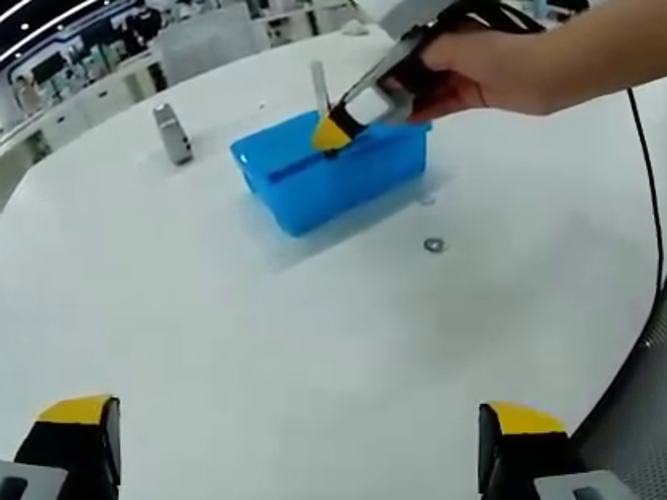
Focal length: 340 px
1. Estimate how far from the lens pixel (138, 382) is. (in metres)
I'd say 0.205 m.
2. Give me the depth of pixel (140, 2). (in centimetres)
I'd estimate 320.0 cm.
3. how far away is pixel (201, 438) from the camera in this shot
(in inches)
About 6.8 in.
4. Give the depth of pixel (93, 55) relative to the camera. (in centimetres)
Depth: 324.2 cm.
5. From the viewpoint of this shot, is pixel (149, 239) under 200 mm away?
No.
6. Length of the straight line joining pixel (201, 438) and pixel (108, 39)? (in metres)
About 5.287 m.
